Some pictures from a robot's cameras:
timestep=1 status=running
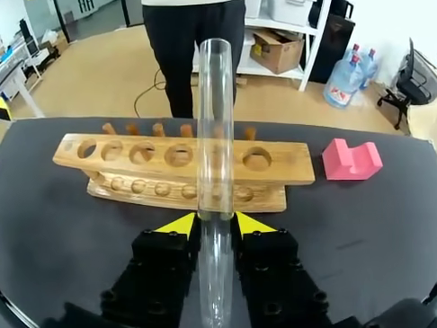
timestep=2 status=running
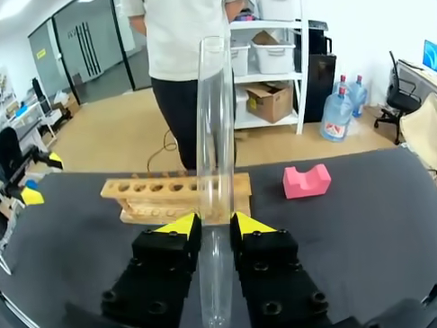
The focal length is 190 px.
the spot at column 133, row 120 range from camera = 231 centimeters
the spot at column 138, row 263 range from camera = 7 centimeters
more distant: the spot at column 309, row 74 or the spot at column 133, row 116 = The spot at column 133, row 116
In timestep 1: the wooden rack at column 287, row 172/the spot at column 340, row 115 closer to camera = The wooden rack at column 287, row 172
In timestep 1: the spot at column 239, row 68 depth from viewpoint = 131 centimeters
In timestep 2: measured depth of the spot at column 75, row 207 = 35 centimeters
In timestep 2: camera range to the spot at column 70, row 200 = 37 centimeters
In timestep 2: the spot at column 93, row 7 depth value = 193 centimeters
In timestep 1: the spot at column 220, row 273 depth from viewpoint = 9 centimeters
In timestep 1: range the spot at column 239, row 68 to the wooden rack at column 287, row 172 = 139 centimeters
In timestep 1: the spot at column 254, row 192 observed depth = 20 centimeters
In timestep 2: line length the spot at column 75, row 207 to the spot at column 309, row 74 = 177 centimeters
